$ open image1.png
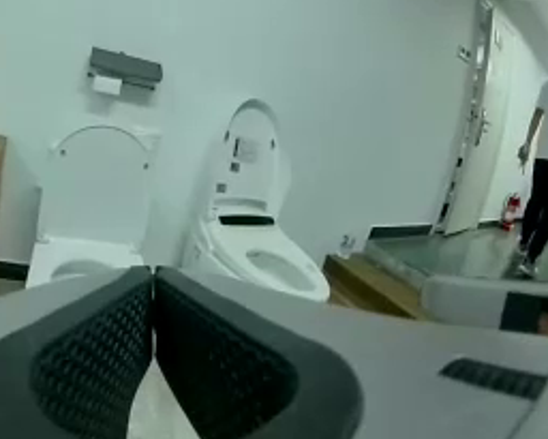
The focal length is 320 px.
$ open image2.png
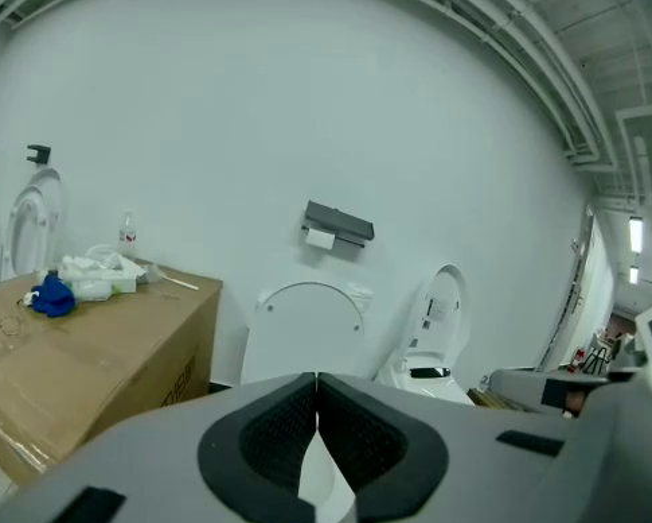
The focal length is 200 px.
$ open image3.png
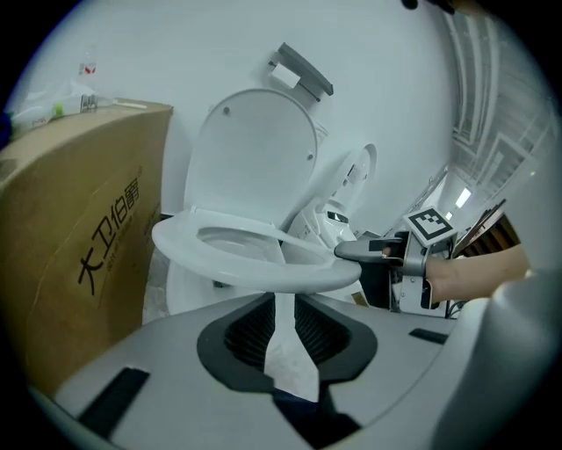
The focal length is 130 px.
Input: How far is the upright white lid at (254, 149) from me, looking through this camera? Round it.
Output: Approximately 1 ft.
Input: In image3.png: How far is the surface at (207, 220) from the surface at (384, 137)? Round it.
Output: roughly 4 ft
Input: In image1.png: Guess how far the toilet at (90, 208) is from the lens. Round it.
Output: Around 3 ft.
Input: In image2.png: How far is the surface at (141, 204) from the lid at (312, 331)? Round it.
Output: Looks like 3 ft.
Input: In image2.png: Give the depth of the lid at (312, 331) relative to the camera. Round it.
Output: Looks like 2 ft.
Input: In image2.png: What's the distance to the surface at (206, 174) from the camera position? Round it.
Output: About 2 ft from the camera.
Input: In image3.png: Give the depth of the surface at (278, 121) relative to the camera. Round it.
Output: Depth: 1 ft.
